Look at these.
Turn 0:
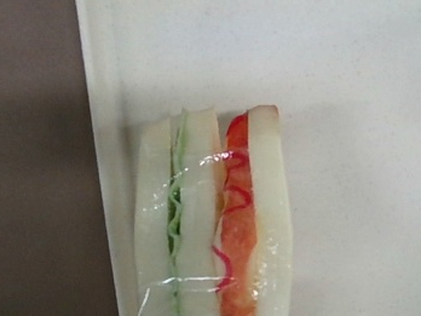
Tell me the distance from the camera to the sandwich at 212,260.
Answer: 126 millimeters
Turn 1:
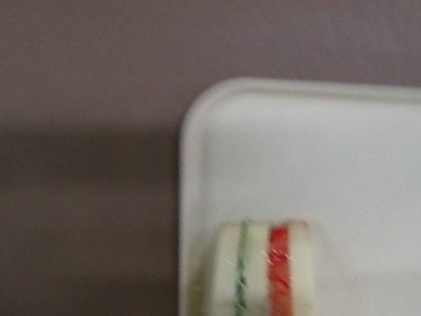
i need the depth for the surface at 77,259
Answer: 276 millimeters
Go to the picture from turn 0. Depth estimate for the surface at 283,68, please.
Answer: 207 millimeters
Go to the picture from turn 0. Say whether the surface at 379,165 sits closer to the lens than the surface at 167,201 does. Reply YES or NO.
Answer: NO
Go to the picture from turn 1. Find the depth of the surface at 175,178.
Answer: 266 millimeters
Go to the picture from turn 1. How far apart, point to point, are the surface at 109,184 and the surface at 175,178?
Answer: 36 millimeters
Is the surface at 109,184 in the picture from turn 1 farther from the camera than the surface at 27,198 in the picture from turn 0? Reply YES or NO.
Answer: YES
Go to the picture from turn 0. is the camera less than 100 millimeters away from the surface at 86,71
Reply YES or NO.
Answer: NO
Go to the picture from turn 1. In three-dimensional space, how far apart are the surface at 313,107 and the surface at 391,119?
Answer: 44 millimeters
